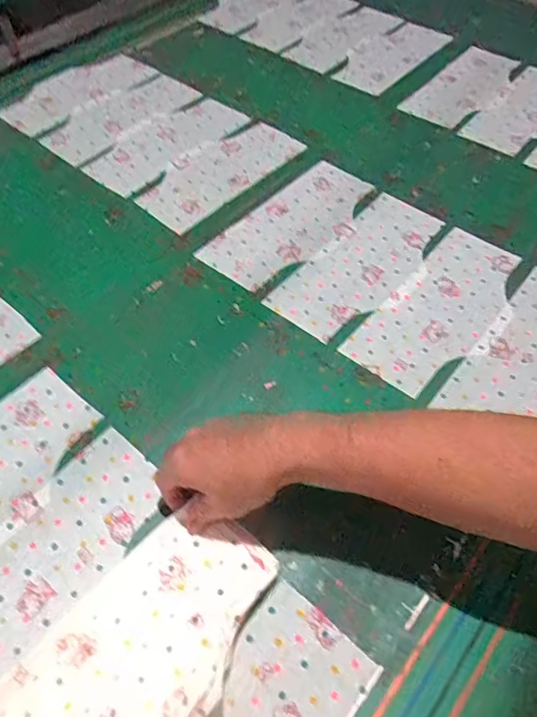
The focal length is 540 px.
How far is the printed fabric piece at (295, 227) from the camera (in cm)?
77.3
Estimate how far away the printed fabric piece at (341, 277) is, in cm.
72.5
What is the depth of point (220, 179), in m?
0.843
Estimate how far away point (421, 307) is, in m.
0.681
